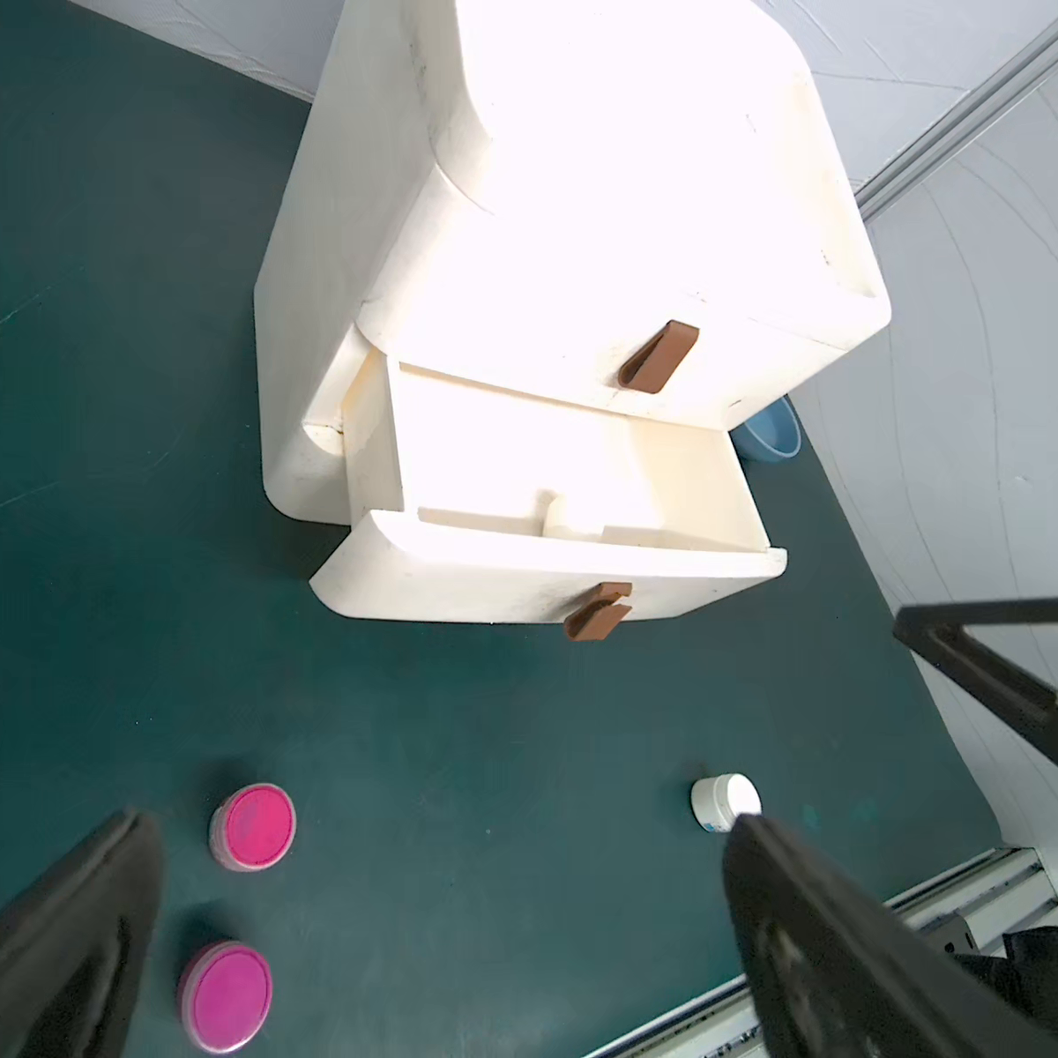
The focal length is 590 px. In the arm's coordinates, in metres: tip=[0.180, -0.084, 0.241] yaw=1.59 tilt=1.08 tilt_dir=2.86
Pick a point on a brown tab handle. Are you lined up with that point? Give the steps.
Brown tab handle: at (644, 372)
Where the gripper would land, going straight down: (203, 873)
Offset right in the picture ≈ 0.135 m
Offset up in the picture ≈ 0.192 m
Picture right, in the arm's axes = (cos(yaw), sin(yaw)) = (cos(1.59), sin(1.59)) = (-0.019, 1.000)
Picture up, in the arm's axes = (-sin(yaw), cos(yaw)) = (-1.000, -0.019)
Move = offset right * picture right + offset up * picture up = 0.135 * (-0.019, 1.000) + 0.192 * (-1.000, -0.019) = (-0.195, 0.131) m
New position = tip + move = (0.180, -0.084) + (-0.195, 0.131) = (-0.015, 0.047) m
Length of the move = sqrt((-0.195)^2 + 0.131^2) = 0.235 m
Lined up (within 0.02 m)? 0.235 >= 0.02, so no
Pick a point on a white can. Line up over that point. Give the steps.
White can: at (715, 809)
Where the gripper would land, going straight down: (203, 873)
Offset right in the picture ≈ 0.331 m
Offset up in the picture ≈ 0.036 m
Picture right, in the arm's axes = (cos(yaw), sin(yaw)) = (cos(1.59), sin(1.59)) = (-0.019, 1.000)
Picture up, in the arm's axes = (-sin(yaw), cos(yaw)) = (-1.000, -0.019)
Move = offset right * picture right + offset up * picture up = 0.331 * (-0.019, 1.000) + 0.036 * (-1.000, -0.019) = (-0.042, 0.330) m
New position = tip + move = (0.180, -0.084) + (-0.042, 0.330) = (0.138, 0.246) m
Length of the move = sqrt((-0.042)^2 + 0.330^2) = 0.333 m
Lined up before the move (within 0.02 m)? 0.333 >= 0.02, so no
